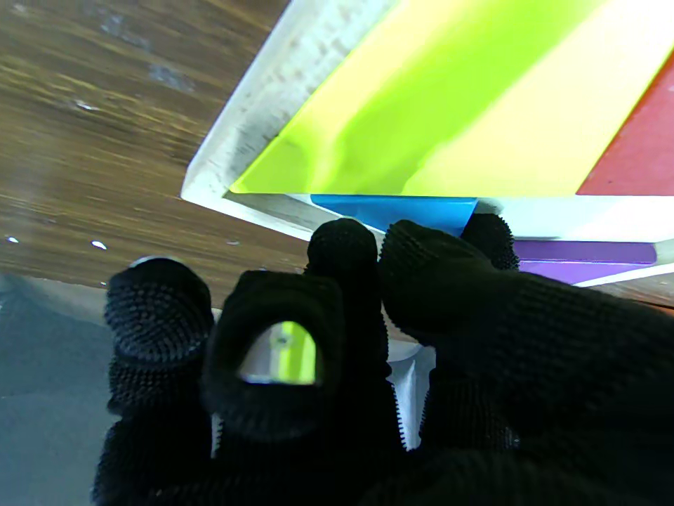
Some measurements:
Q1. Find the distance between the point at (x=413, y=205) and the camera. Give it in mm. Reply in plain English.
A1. Maybe 117mm.

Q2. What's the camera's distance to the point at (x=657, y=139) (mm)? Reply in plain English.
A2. Depth: 80mm.

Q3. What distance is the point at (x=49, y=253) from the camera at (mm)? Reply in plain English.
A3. It's about 226mm away.

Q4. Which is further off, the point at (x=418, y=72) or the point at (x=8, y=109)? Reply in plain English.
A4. Looks like the point at (x=8, y=109).

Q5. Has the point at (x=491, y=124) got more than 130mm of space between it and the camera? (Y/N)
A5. N.

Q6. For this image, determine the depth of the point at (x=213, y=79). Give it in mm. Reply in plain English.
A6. About 90mm.

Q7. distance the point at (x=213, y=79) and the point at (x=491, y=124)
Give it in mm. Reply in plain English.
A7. roughly 64mm

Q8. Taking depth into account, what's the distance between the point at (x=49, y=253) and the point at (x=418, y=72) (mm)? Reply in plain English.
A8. They're about 248mm apart.

